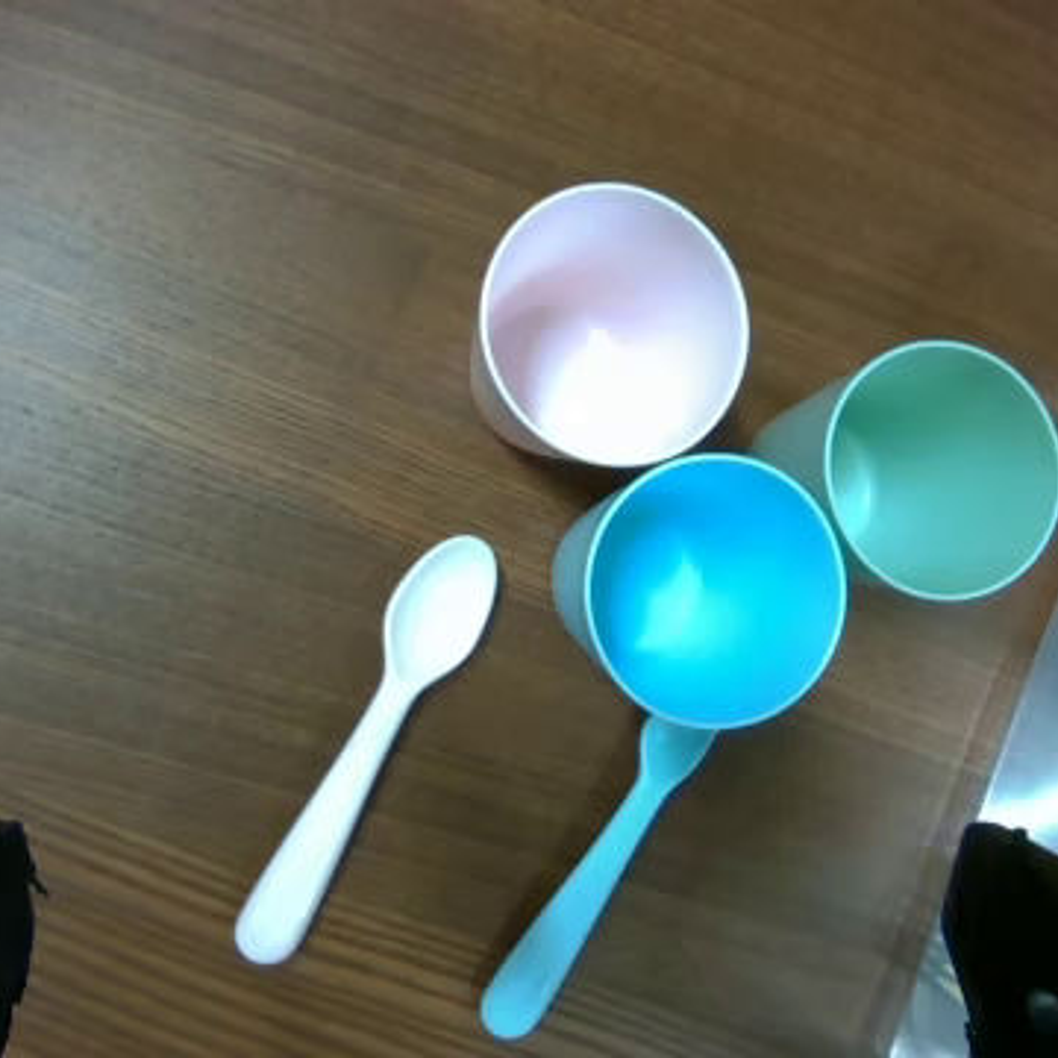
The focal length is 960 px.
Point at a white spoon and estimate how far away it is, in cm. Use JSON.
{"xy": [445, 592], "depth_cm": 32.7}
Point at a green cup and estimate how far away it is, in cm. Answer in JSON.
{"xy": [921, 445], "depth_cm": 33.2}
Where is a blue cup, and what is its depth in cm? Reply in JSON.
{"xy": [700, 574], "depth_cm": 33.5}
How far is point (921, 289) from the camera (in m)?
0.369
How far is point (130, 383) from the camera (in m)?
0.319
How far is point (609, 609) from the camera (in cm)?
34.1
